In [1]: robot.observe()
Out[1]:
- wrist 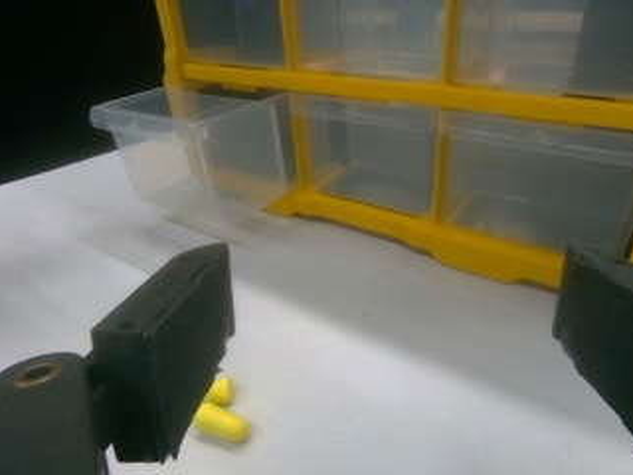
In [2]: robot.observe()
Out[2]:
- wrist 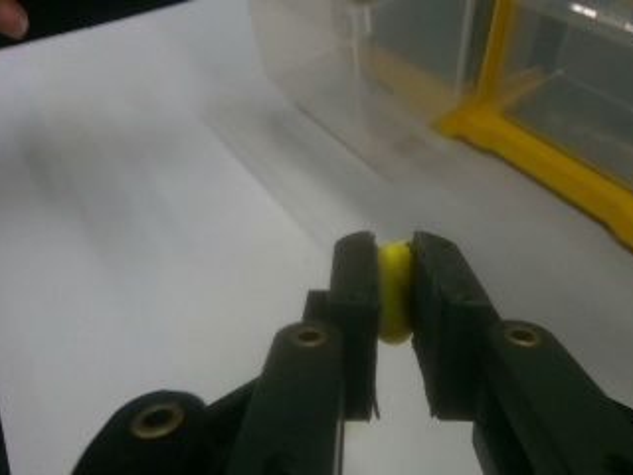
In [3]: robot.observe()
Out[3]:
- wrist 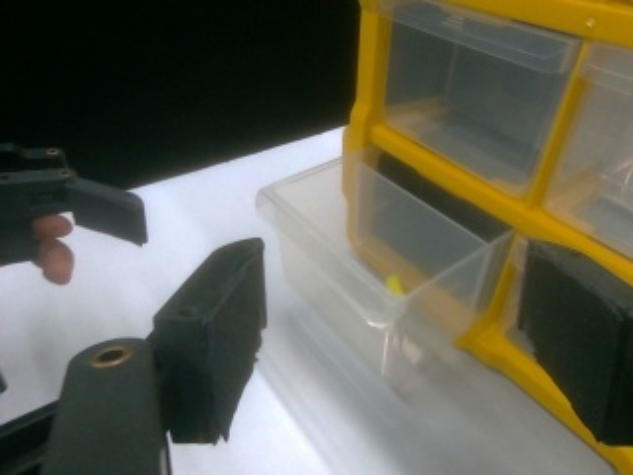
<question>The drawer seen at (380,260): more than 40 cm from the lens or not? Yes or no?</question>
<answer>No.</answer>
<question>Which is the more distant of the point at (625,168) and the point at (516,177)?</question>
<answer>The point at (516,177).</answer>
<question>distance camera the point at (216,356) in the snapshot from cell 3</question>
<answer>7.0 cm.</answer>
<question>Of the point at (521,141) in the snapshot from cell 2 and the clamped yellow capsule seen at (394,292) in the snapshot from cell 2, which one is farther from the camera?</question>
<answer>The point at (521,141) in the snapshot from cell 2.</answer>
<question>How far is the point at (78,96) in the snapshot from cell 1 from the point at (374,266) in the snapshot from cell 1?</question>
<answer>44.6 cm.</answer>
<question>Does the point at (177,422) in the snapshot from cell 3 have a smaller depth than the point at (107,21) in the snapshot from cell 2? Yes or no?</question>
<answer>Yes.</answer>
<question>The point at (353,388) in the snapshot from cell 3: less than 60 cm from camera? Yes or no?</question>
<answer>Yes.</answer>
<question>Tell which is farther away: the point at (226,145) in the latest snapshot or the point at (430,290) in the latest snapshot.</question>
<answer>The point at (226,145) in the latest snapshot.</answer>
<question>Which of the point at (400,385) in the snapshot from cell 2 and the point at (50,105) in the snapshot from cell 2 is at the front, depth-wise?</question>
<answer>The point at (400,385) in the snapshot from cell 2.</answer>
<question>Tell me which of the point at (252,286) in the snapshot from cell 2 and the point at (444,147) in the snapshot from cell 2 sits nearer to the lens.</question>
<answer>The point at (252,286) in the snapshot from cell 2.</answer>
